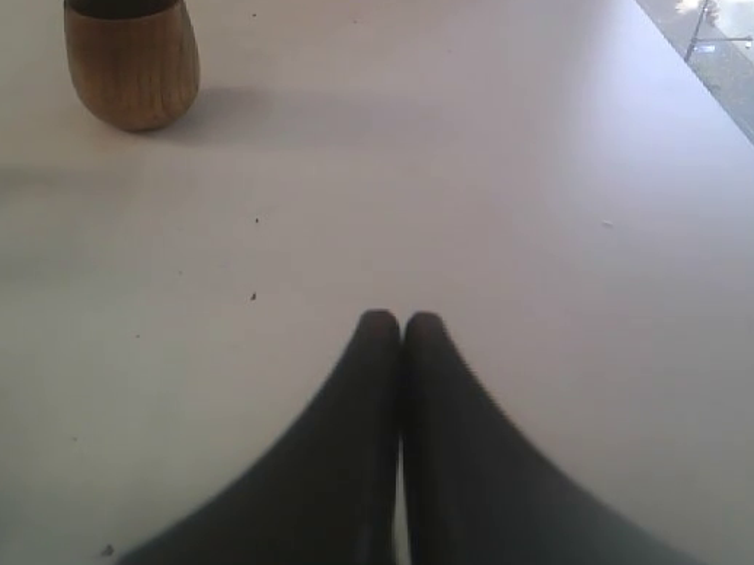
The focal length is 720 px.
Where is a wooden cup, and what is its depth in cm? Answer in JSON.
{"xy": [131, 50], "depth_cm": 41.5}
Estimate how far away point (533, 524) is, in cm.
6.3
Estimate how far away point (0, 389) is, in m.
0.300
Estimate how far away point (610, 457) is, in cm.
28.8
